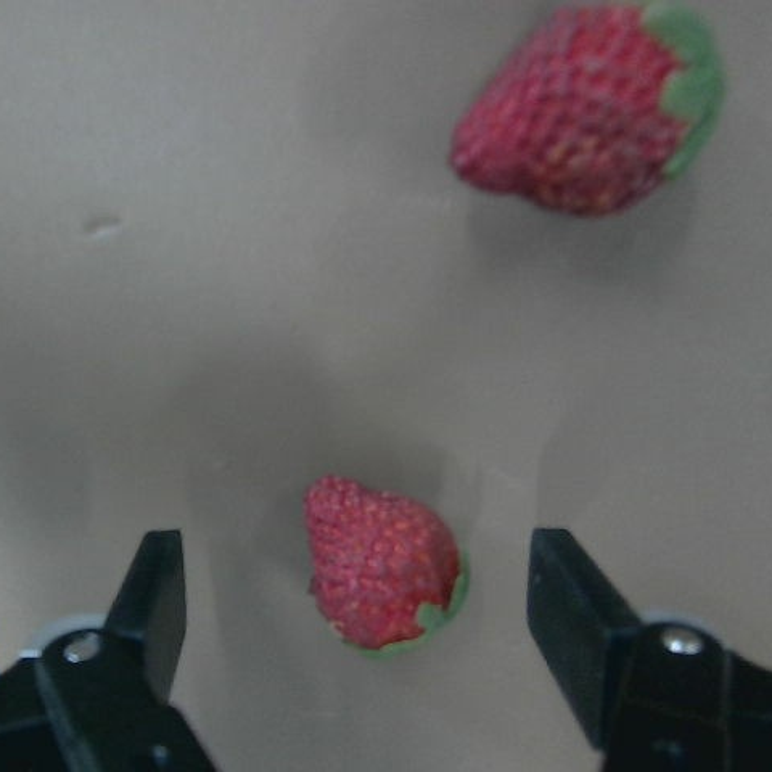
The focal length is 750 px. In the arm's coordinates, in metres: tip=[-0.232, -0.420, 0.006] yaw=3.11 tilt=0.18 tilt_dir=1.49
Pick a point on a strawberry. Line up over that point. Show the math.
Strawberry: pixel (602, 108)
Going straight down, the gripper lands at: (356, 565)
Error right in the picture ≈ 0.033 m
Error up in the picture ≈ 0.091 m
Picture right, in the arm's axes = (cos(yaw), sin(yaw)) = (cos(3.11), sin(3.11)) = (-1.000, 0.032)
Picture up, in the arm's axes = (-sin(yaw), cos(yaw)) = (-0.032, -1.000)
Move = error right * picture right + error up * picture up = 0.033 * (-1.000, 0.032) + 0.091 * (-0.032, -1.000) = (-0.036, -0.090) m
New position = tip + move = (-0.232, -0.420) + (-0.036, -0.090) = (-0.268, -0.510) m
Length of the move = sqrt((-0.036)^2 + (-0.090)^2) = 0.097 m
Lined up before moving (within 0.02 m)? 0.097 >= 0.02, so no
